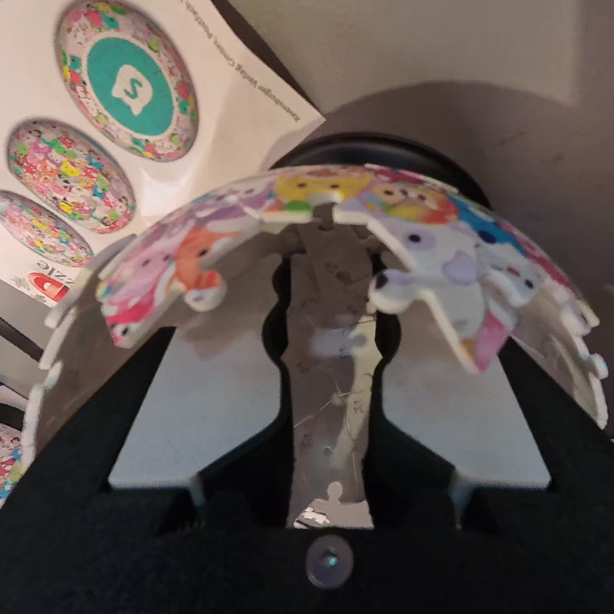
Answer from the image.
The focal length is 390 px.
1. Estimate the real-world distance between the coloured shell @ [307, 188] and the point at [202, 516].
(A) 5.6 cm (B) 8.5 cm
(A) 5.6 cm
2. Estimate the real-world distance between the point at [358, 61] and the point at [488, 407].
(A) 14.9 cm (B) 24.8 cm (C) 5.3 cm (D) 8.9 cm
(D) 8.9 cm
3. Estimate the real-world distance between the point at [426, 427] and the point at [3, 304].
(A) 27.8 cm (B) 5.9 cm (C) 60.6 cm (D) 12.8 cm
(A) 27.8 cm
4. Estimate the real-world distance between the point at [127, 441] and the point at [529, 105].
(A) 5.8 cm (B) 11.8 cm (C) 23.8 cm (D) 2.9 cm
(B) 11.8 cm
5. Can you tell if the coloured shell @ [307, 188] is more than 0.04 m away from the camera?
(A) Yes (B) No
(A) Yes
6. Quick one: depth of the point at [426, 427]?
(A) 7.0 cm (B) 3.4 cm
(A) 7.0 cm
